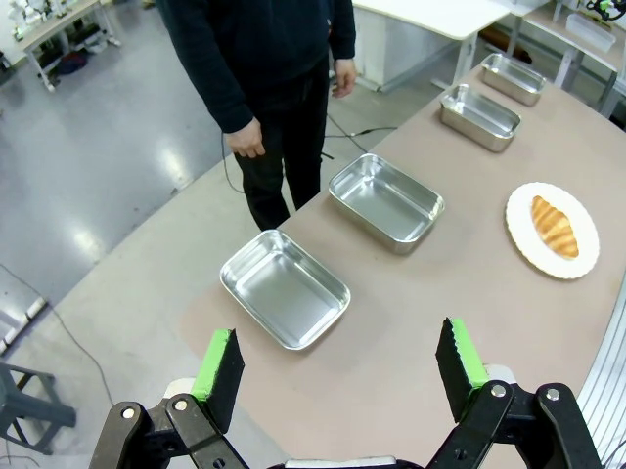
The actual distance between pixel 79,43 and pixel 395,260 is close to 4566mm.
Taking depth into account, pixel 304,26 and pixel 147,270 are 1375mm apart.
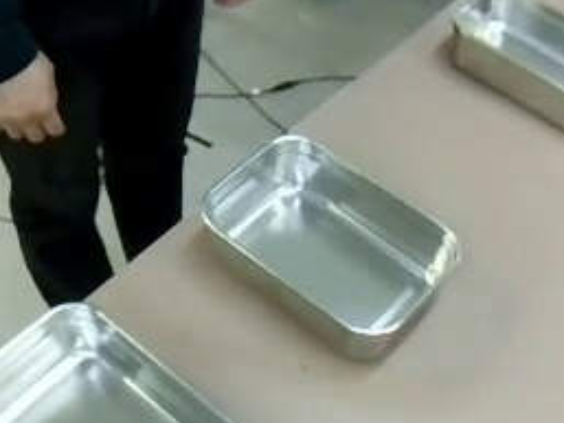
The actual distance between pixel 534,237 and pixel 286,294 is close to 249mm.
Taking depth into account, pixel 312,338 and pixel 529,29 are 471mm apart.
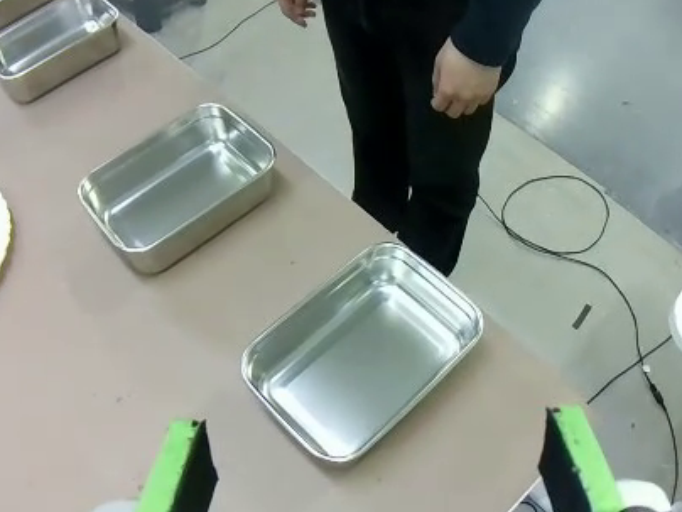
The actual distance between pixel 664,347 and pixel 505,492 is close to 1250mm.
Taking depth into account, pixel 301,53 and pixel 679,103 are 1451mm apart.
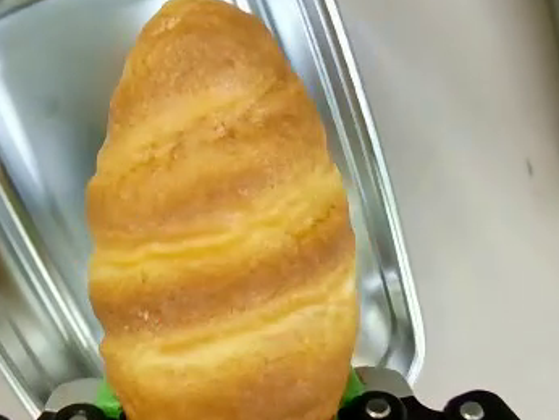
The actual distance between pixel 556,268 and pixel 257,406 is close to 227mm.
Taking depth into account, pixel 401,112 and pixel 178,294 are 149mm apart.
